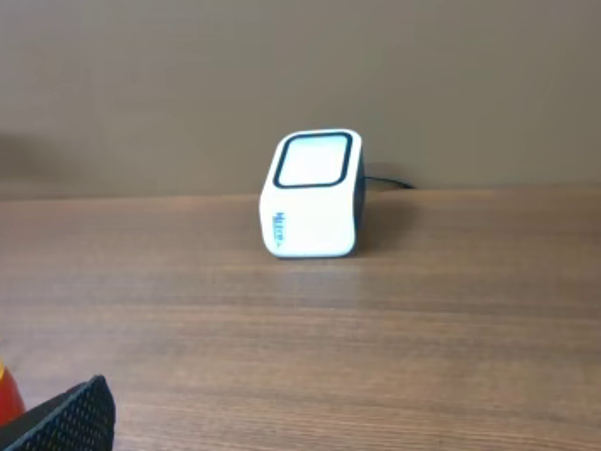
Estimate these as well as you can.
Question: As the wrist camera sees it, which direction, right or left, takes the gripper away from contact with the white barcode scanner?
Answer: right

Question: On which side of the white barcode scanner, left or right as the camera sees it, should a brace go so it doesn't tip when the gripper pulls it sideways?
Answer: right

